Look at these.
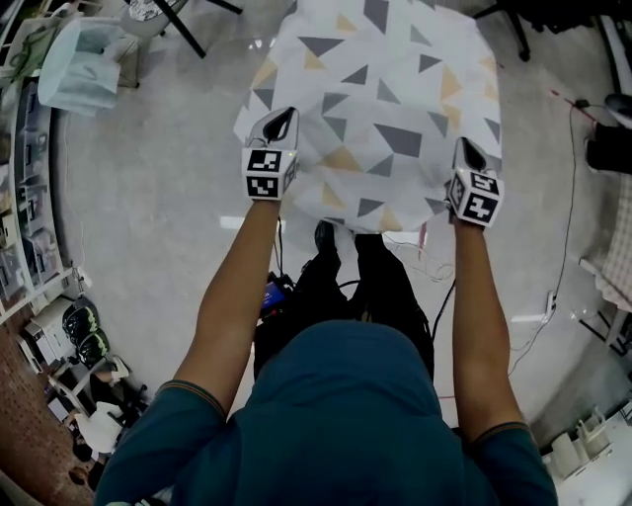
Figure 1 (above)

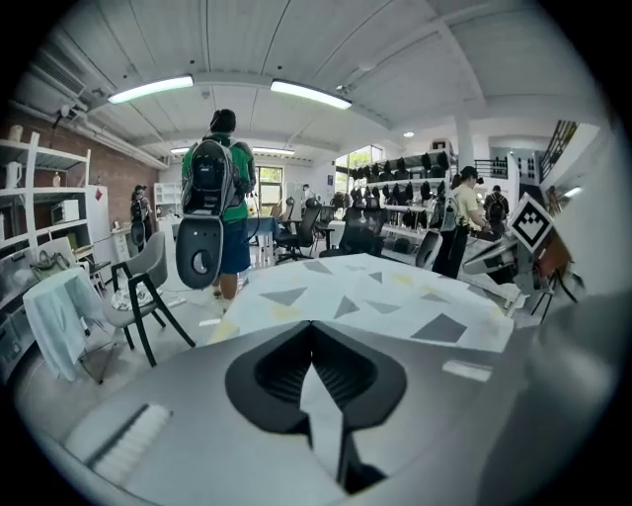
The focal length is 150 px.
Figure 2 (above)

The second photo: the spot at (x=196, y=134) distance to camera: 2.38 m
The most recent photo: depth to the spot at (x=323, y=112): 2.32 m
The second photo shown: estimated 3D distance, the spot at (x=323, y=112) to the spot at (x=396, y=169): 1.83 m
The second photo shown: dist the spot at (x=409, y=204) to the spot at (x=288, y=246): 2.03 m
